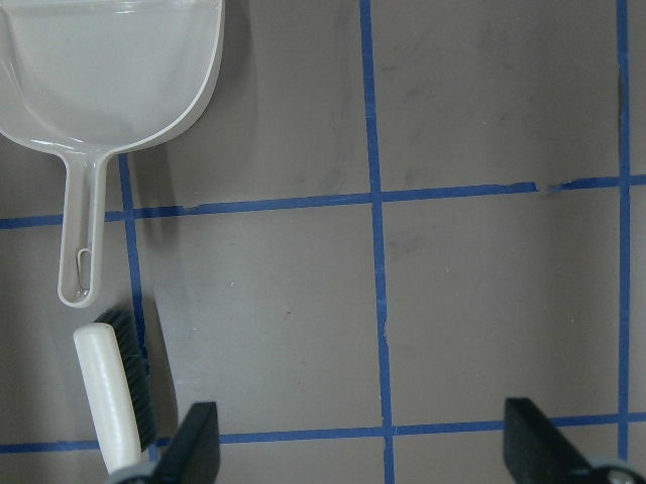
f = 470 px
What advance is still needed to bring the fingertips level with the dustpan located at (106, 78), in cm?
about 30.5 cm

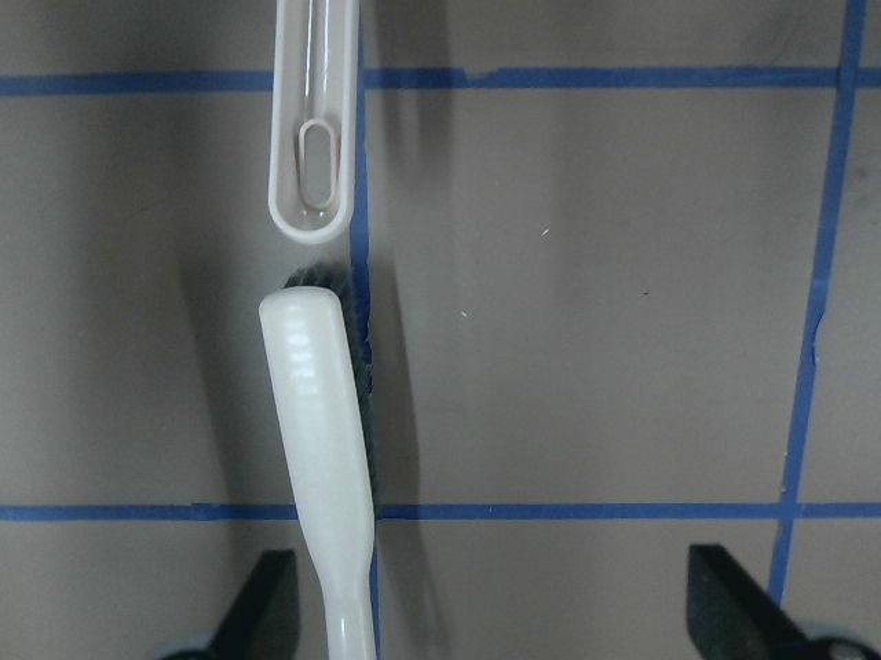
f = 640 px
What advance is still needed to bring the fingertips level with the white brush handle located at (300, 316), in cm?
about 12.8 cm

